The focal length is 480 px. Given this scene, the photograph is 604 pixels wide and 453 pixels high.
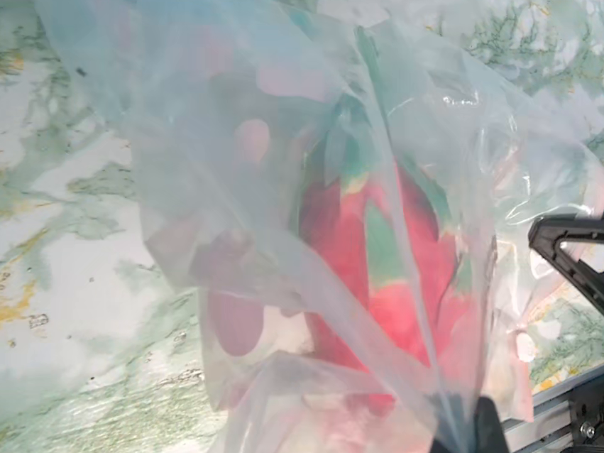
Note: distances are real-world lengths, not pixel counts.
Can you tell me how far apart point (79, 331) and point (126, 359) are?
31 mm

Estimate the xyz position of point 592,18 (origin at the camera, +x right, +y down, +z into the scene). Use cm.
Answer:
(29.6, -20.2, 41.6)

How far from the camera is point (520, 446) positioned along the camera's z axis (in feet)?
1.437

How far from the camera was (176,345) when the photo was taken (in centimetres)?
37.0

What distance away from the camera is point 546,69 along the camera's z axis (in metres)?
0.410

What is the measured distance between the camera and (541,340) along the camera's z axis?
435 millimetres

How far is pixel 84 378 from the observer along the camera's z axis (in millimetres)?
362

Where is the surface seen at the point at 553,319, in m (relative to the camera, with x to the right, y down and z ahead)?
(0.245, 0.090, 0.436)

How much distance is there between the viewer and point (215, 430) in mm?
381

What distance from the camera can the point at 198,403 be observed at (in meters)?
0.376

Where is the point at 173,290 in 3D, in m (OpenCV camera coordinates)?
(-0.077, 0.036, 0.366)

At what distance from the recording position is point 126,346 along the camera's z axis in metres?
0.365

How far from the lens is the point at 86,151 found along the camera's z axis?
1.146 ft
